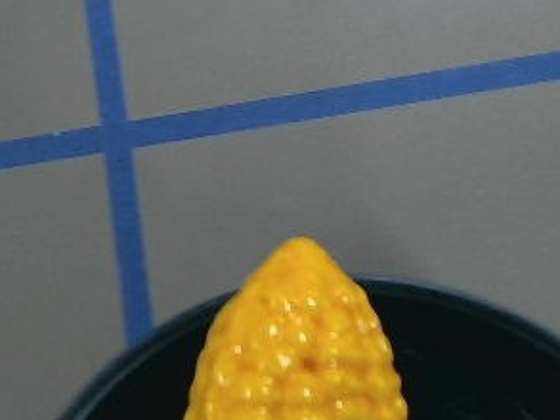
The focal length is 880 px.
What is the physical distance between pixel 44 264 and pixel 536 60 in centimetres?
18.4

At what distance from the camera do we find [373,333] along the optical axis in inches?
8.30

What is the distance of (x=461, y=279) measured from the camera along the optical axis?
0.980 ft

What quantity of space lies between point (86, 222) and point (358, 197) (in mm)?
94

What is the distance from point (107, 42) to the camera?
31.5cm

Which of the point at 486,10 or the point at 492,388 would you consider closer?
the point at 492,388

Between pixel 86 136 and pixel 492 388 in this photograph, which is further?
pixel 86 136

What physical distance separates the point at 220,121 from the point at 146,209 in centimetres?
4.0

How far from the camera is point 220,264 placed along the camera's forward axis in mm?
302

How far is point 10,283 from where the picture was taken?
30.3 centimetres

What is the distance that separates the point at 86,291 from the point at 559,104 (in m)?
0.173

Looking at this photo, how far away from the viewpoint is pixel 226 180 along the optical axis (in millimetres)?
306

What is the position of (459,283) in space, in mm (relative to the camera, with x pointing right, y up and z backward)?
(59, -24, -299)

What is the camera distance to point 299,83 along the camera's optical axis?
0.310m

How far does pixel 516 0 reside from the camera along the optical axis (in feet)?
1.022

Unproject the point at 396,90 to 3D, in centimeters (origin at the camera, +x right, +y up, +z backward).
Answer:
(4.0, 4.2, -30.9)

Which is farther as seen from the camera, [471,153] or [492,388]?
[471,153]

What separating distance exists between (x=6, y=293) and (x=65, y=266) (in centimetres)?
2.2

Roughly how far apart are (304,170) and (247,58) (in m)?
0.046

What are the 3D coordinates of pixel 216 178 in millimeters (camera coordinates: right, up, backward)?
(-22, 11, -306)

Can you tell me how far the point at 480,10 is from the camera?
311 millimetres
